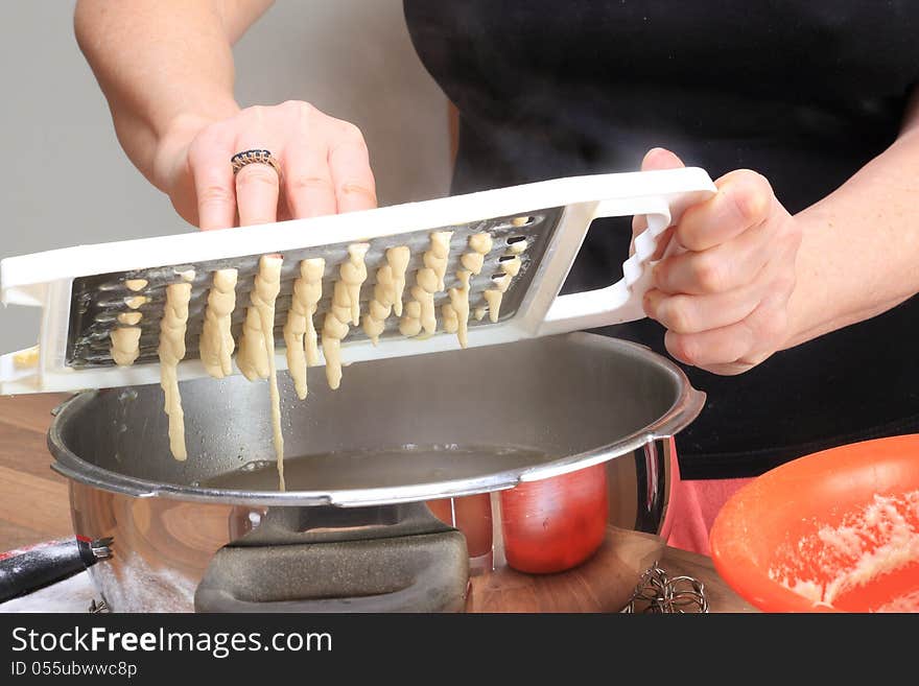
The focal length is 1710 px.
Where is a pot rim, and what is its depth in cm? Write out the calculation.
Position in the image: (386, 494)
Edges: (52, 468), (700, 410)
Span in the image = √((700 - 52)² + (468 - 410)²) = 651 px
Actual span ≈ 23.3 cm
Depth = focal length × actual span / span in the image = 1710 × 23.3 / 651 = 61.2 cm
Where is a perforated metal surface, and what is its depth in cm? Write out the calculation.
Position in the image: (113, 287)
Edges: (71, 321), (547, 241)
Span in the image = √((547 - 71)² + (321 - 241)²) = 483 px
Actual span ≈ 19.0 cm
Depth = focal length × actual span / span in the image = 1710 × 19.0 / 483 = 67.3 cm
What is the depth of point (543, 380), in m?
0.823
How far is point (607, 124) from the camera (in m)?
0.923
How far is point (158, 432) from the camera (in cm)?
79.4
